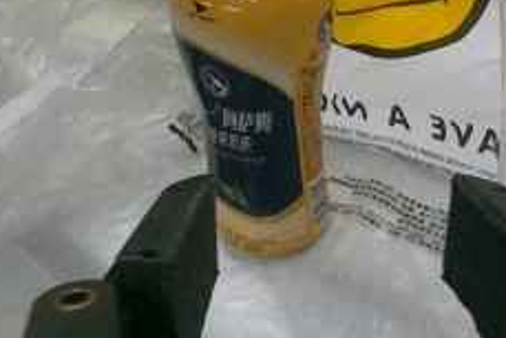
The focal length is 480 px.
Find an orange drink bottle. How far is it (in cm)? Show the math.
Pixel: (259, 91)
Edges: (192, 87), (320, 92)
Size in pixels = sqrt((320 - 192)^2 + (92 - 87)^2) = 128 px
Physical size ≈ 4.9 cm
Depth = focal length * physical size / size in pixels = 480 * 4.9 / 128 = 18.4 cm
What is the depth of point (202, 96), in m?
0.182
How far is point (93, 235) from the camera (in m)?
0.250
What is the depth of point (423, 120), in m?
0.255
